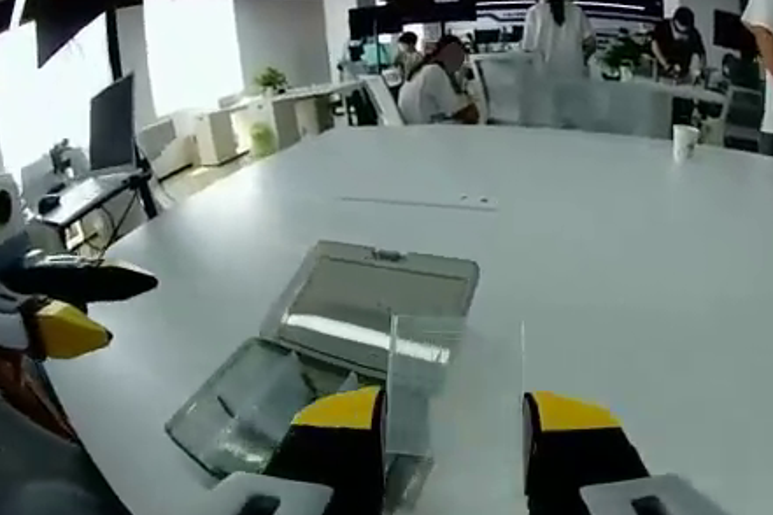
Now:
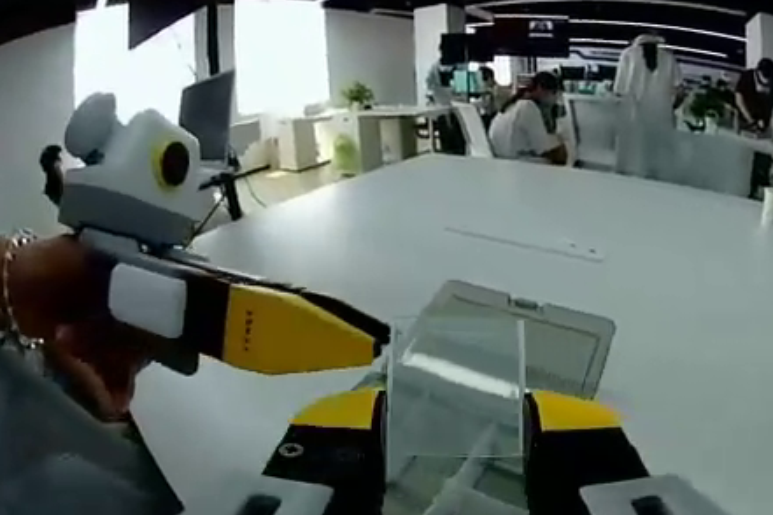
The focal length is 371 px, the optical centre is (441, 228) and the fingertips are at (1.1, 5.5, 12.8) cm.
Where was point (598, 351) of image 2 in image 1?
[464, 294]
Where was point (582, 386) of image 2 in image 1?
[448, 328]
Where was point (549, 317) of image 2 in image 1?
[411, 266]
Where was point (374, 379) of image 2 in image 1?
[254, 344]
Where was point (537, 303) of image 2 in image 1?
[399, 254]
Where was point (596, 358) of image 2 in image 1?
[462, 301]
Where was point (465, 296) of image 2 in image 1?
[335, 256]
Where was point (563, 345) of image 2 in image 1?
[427, 292]
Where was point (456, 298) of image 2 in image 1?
[327, 258]
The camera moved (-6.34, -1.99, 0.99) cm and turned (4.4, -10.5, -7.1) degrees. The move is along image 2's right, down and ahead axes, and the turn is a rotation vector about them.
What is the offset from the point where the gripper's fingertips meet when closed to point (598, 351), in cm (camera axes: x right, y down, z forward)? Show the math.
Same point in image 1: (464, 294)
Lens distortion: too large to triangulate
Depth by eye ≈ 26.4 cm
Right of the camera ≈ 12.4 cm
Down from the camera ≈ 9.7 cm
From the fingertips = (right, down, depth) - fingertips = (12.4, 9.7, 26.4) - (1.1, 5.5, 12.8) = (11.3, 4.2, 13.6) cm
Is that point where the fingertips would close? no
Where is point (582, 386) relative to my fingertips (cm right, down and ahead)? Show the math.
Same point in image 1: (448, 328)
Lens distortion: too large to triangulate
Depth by eye ≈ 24.5 cm
Right of the camera ≈ 10.5 cm
Down from the camera ≈ 11.8 cm
From the fingertips = (right, down, depth) - fingertips = (10.5, 11.8, 24.5) - (1.1, 5.5, 12.8) = (9.4, 6.3, 11.7) cm
Is that point where the fingertips would close? no
